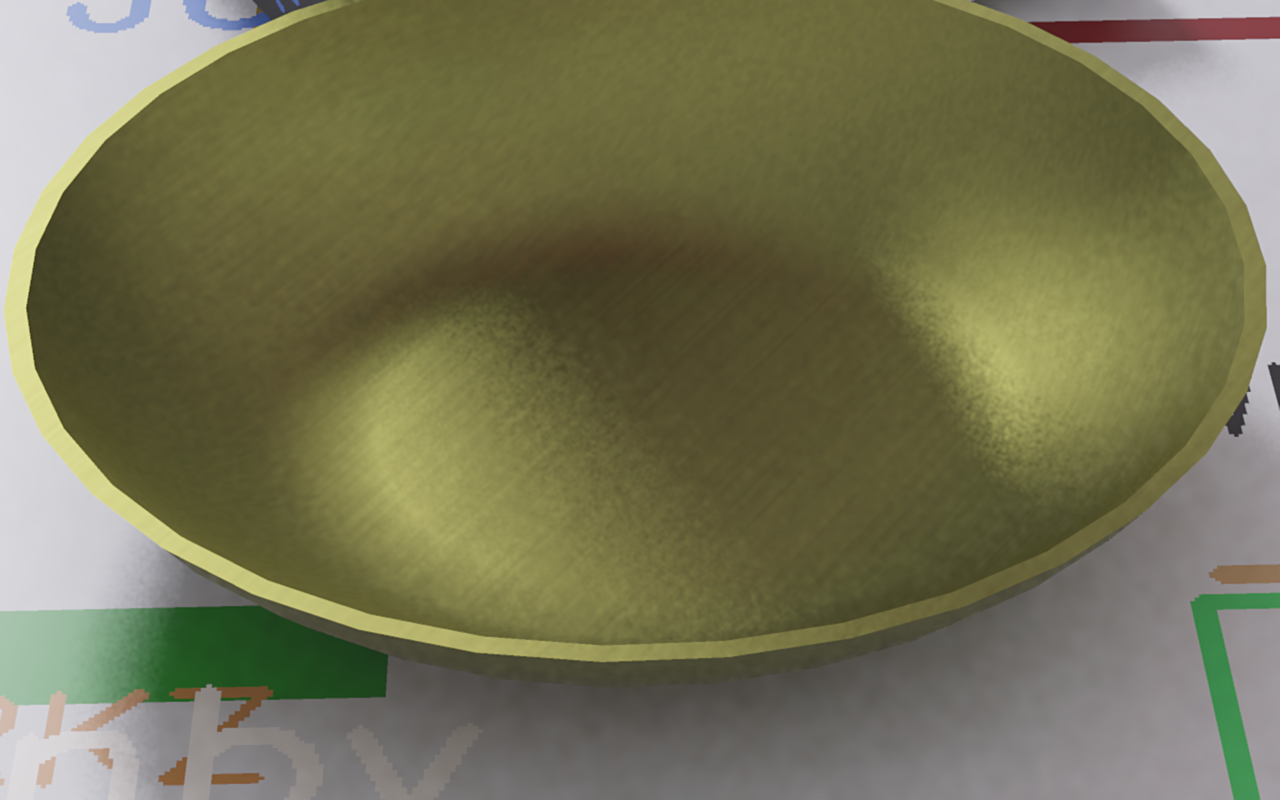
<question>How far away from the viewer does the spot at column 13, row 234 sit? Report lengths in centimeters. Leave out the unit.</question>
<answer>56.7</answer>
<question>What depth would a depth sensor at the camera report for the bowl at column 635, row 324? Report lengths in centimeters. Leave out the unit.</question>
<answer>53.8</answer>
<question>Range to the spot at column 1224, row 401? Report lengths in centimeters. Leave out the unit.</question>
<answer>47.2</answer>
<question>Can you tell if the spot at column 293, row 742 is closer to the camera than the spot at column 617, row 302?</question>
<answer>Yes</answer>
